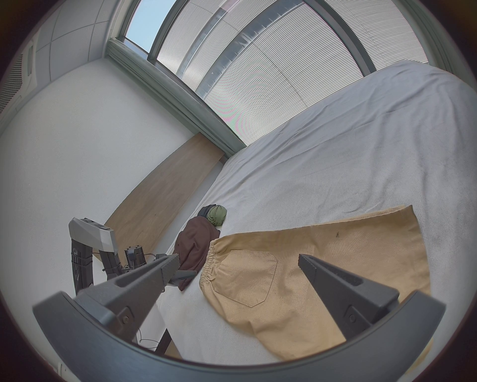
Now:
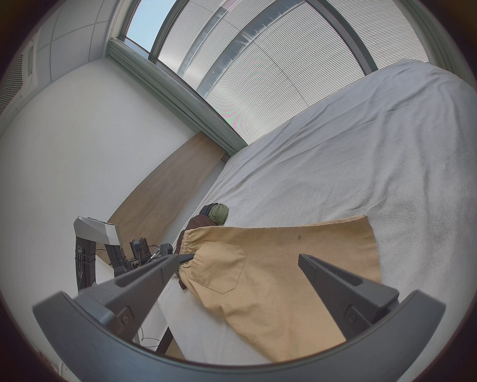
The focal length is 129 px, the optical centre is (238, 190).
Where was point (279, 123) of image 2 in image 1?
[277, 124]
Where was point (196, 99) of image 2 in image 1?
[195, 100]
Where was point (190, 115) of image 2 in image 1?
[188, 116]
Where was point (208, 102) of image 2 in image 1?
[207, 103]
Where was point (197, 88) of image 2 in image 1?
[196, 89]
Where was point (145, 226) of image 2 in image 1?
[144, 227]
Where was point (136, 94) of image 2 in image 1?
[135, 95]
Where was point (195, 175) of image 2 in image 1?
[193, 176]
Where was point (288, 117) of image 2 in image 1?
[286, 118]
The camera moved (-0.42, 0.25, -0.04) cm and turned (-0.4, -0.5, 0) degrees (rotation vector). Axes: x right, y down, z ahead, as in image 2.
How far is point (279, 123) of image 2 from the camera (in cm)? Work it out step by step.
Same point in image 1: (277, 124)
Lens distortion: too large to triangulate
Depth by eye ≈ 113.4 cm
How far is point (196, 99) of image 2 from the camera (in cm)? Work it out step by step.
Same point in image 1: (195, 100)
Lens distortion: too large to triangulate
Depth by eye ≈ 111.9 cm
